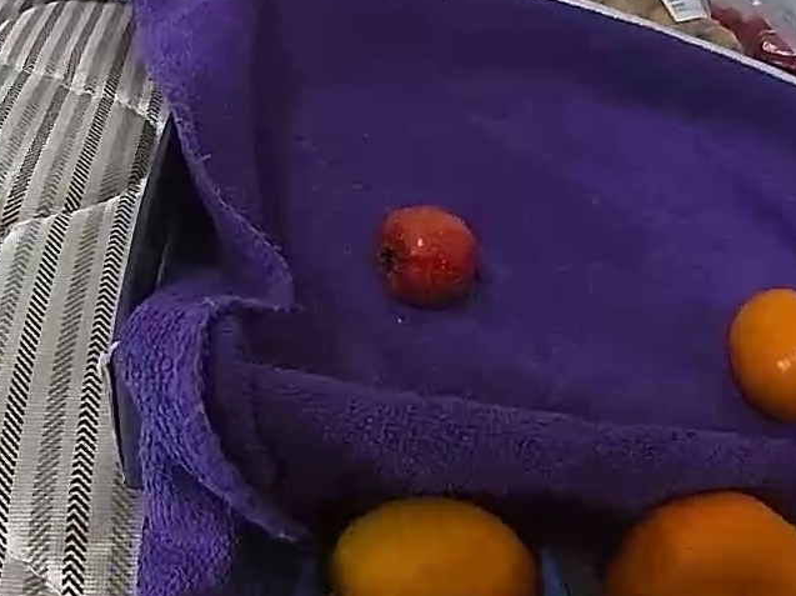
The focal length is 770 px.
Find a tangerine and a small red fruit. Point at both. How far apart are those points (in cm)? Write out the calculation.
Tangerine: pixel (790, 355), depth ≈ 17.8 cm
Small red fruit: pixel (427, 255), depth ≈ 17.2 cm
Difference in the image plane ≈ 9.3 cm
Depth difference = 17.8 - 17.2 = 0.6 cm
Total distance = sqrt(difference in the image plane^2 + depth difference^2) = sqrt(9.3^2 + 0.6^2) = 9.3 cm
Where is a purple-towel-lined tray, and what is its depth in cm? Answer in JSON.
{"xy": [694, 455], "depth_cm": 13.3}
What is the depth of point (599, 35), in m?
0.275
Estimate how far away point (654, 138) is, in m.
0.277
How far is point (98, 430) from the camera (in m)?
0.144
